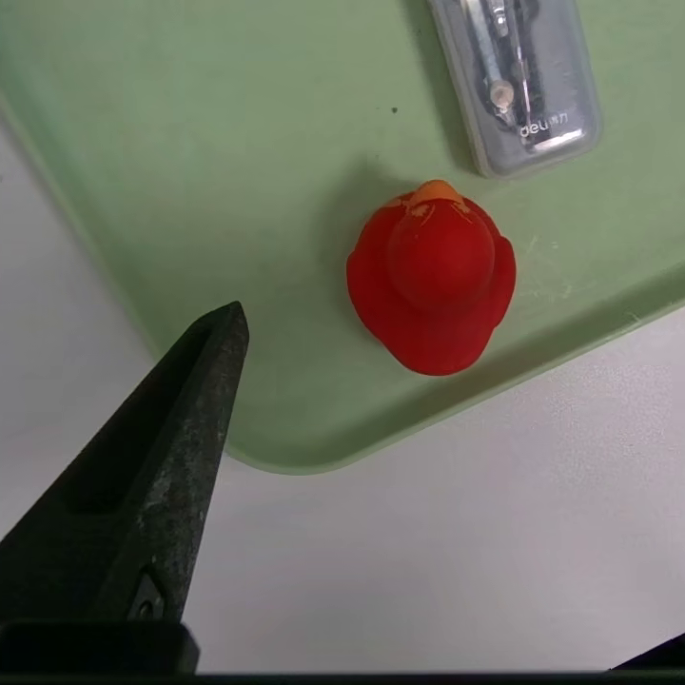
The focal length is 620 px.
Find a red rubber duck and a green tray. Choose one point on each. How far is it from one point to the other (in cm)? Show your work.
Red rubber duck: at (433, 276), depth ~ 14.6 cm
Green tray: at (200, 170), depth ~ 16.9 cm
Difference across the image ~ 7.1 cm
Depth difference = 16.9 - 14.6 = 2.3 cm
Straight-line distance = sqrt(difference across the image**2 + depth difference**2) = sqrt(7.1**2 + 2.3**2) = 7.5 cm
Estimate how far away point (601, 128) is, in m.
0.183
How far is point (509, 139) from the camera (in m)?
0.166
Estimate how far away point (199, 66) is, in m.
0.162
